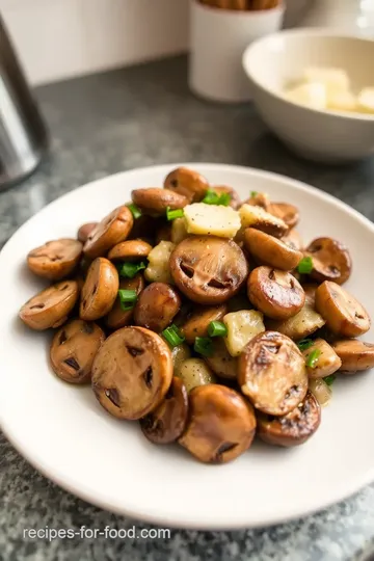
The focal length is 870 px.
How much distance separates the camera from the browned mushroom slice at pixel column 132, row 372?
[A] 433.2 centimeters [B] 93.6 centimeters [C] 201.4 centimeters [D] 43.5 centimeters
D
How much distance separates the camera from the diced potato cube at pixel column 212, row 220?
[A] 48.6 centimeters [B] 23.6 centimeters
A
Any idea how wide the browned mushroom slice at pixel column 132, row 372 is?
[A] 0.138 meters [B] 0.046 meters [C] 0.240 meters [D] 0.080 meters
B
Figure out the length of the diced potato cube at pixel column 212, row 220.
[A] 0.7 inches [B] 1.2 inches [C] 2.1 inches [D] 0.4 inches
B
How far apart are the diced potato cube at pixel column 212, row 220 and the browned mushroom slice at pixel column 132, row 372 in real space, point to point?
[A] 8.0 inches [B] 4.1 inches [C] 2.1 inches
B
